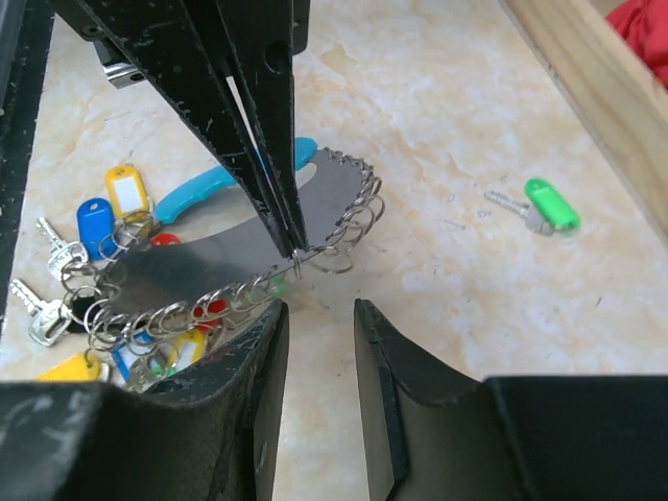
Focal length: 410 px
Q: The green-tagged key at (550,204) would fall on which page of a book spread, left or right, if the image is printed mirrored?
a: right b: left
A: b
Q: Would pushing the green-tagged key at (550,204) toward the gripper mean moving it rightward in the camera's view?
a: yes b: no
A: b
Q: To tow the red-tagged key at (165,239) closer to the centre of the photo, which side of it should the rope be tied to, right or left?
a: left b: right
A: b
